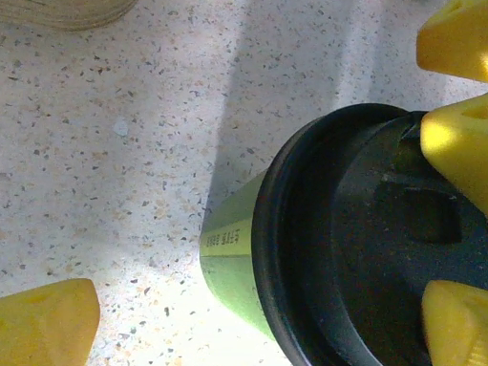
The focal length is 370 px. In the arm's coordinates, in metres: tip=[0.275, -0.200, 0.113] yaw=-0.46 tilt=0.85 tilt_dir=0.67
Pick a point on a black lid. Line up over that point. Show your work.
Black lid: at (377, 260)
Going straight down, the gripper lands at: (257, 301)
Gap right in the image ≈ 0.022 m
Gap up in the image ≈ 0.010 m
Image right, in the arm's axes = (cos(yaw), sin(yaw)) = (cos(-0.46), sin(-0.46)) = (0.896, -0.444)
Image up, in the arm's axes = (-sin(yaw), cos(yaw)) = (0.444, 0.896)
Move = gap right × image right + gap up × image up = 0.022 × (0.896, -0.444) + 0.010 × (0.444, 0.896) = (0.024, -0.001) m
Target = tip + move = (0.275, -0.200) + (0.024, -0.001) = (0.299, -0.201) m
Distance to move = √(0.024² + (-0.001)²) = 0.024 m
Lined up before the move (within 0.02 m)? 0.024 ≥ 0.02, so no
